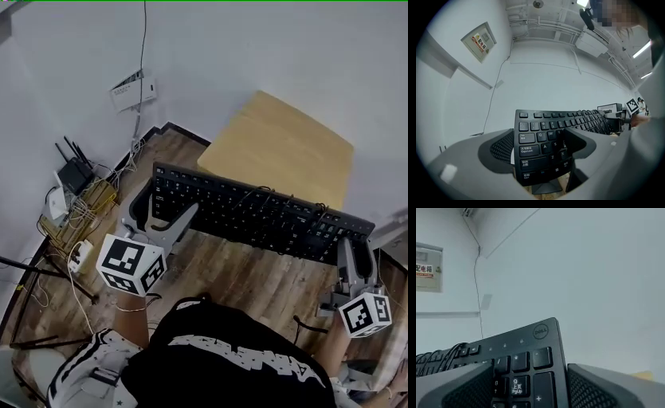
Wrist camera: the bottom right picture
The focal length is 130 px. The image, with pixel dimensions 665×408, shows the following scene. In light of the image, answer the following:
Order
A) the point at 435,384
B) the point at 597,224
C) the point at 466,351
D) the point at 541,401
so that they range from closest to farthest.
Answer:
the point at 435,384, the point at 541,401, the point at 466,351, the point at 597,224

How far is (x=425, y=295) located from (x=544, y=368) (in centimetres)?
66.5

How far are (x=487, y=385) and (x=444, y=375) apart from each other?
0.035 m

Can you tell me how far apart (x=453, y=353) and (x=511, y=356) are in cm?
7.1

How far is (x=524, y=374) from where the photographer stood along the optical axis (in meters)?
0.095

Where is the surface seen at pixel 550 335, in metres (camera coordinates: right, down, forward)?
(0.008, 0.022, 0.104)

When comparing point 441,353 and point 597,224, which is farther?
point 597,224

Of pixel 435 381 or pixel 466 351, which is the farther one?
pixel 466 351

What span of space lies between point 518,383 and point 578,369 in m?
0.044

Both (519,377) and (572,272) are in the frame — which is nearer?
(519,377)

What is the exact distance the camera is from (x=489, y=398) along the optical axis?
3.44 inches

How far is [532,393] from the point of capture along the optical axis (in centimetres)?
8.4

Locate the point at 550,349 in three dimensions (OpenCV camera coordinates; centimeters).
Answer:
(0.8, 3.1, 9.9)

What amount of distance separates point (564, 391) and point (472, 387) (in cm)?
5.8

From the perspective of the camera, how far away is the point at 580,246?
0.343m

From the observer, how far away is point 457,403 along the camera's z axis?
5.2 cm

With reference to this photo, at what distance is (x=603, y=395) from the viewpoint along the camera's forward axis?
0.056 meters

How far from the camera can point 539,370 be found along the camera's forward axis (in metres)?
0.094

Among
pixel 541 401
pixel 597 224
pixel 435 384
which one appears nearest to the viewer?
pixel 435 384

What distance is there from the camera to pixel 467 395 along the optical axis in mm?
61

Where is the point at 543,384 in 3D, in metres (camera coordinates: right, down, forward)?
(0.003, 0.053, 0.085)

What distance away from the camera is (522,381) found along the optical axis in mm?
91

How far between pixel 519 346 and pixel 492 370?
0.097ft
